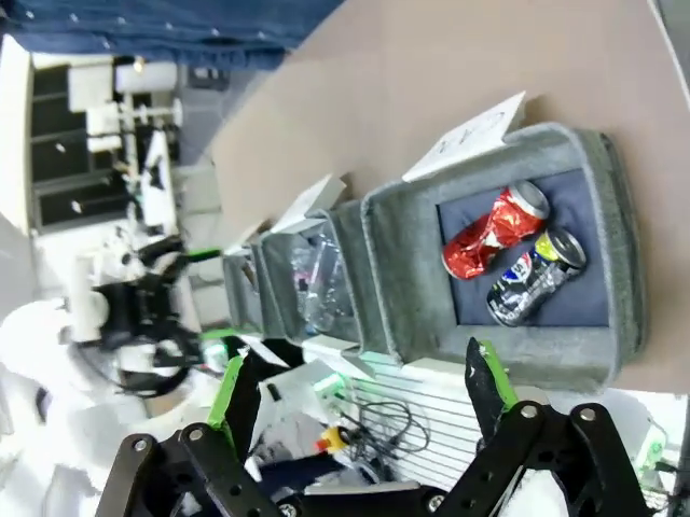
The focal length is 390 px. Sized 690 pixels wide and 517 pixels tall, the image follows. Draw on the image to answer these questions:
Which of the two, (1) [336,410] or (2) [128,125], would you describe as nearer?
(1) [336,410]

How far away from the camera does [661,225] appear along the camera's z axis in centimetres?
27.2

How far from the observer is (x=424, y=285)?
504 millimetres

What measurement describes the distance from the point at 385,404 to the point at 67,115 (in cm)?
630.6

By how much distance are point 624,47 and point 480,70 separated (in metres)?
0.176

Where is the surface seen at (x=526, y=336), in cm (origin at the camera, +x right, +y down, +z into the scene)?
(20.6, 8.1, 40.8)

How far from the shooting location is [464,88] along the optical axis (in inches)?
16.58

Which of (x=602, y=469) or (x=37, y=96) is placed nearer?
(x=602, y=469)

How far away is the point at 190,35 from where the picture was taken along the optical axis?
0.639 m

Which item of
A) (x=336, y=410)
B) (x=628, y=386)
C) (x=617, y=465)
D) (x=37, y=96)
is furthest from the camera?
(x=37, y=96)

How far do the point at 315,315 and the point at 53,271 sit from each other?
5.939 metres

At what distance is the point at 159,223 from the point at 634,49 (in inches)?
90.28

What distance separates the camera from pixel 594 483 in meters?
0.070

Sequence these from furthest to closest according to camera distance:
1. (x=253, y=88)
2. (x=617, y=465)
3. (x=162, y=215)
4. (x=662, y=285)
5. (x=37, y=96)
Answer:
(x=37, y=96)
(x=253, y=88)
(x=162, y=215)
(x=662, y=285)
(x=617, y=465)

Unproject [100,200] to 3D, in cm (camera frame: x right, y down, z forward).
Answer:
(-379.1, -100.2, 521.0)

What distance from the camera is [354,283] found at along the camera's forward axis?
535 mm

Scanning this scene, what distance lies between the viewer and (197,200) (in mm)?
3121

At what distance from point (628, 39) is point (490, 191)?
0.236 m

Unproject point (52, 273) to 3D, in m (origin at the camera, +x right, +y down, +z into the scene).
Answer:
(-4.426, 0.115, 4.759)

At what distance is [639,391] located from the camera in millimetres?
310

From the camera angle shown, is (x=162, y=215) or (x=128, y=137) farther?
(x=128, y=137)

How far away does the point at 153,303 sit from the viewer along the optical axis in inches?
15.58

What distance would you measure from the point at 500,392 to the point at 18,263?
5649 mm
